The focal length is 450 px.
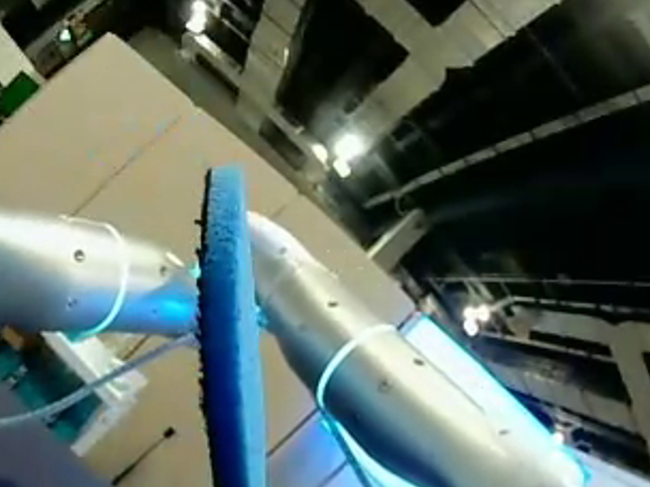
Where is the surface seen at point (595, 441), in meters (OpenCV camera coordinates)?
(5.777, 3.649, 7.485)

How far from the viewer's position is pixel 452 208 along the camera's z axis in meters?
7.726

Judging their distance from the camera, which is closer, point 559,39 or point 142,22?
point 559,39

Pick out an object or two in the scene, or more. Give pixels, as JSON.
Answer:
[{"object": "insole", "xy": [236, 364]}]

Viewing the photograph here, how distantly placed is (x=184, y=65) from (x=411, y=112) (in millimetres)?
4649

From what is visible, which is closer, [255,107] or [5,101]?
[5,101]

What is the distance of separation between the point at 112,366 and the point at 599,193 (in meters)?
5.986

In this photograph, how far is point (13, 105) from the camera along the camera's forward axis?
6.115 meters

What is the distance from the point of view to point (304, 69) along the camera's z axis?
7.727m

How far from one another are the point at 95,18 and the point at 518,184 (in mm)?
8092

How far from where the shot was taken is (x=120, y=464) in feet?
5.692

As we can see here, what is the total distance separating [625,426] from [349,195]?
7.196m

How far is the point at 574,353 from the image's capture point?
7.396 m

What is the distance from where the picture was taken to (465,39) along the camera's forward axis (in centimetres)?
518.4

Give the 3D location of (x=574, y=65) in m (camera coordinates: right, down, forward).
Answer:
(3.022, -2.260, 4.561)

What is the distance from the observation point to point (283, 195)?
2.249 m

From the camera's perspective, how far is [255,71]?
8.449 metres

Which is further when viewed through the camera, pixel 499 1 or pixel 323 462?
pixel 499 1
